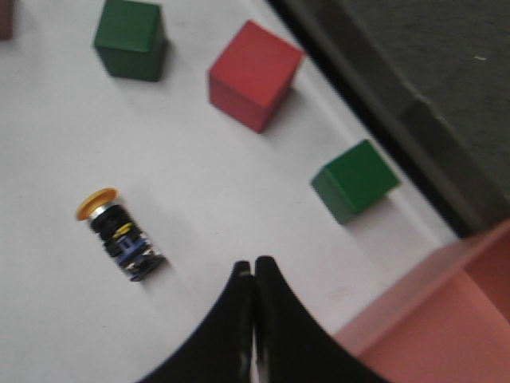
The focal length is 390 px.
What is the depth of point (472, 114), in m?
0.291
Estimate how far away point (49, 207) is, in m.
0.347
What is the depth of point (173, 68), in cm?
38.6
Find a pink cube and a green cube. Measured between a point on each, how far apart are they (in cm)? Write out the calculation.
Pink cube: pixel (252, 75), depth ≈ 32.6 cm
Green cube: pixel (358, 177), depth ≈ 32.2 cm
Difference in the image plane ≈ 12.2 cm
Depth difference = 32.6 − 32.2 = 0.4 cm
Total distance = √(difference in the image plane² + depth difference²) = √(12.2² + 0.4²) = 12.2 cm
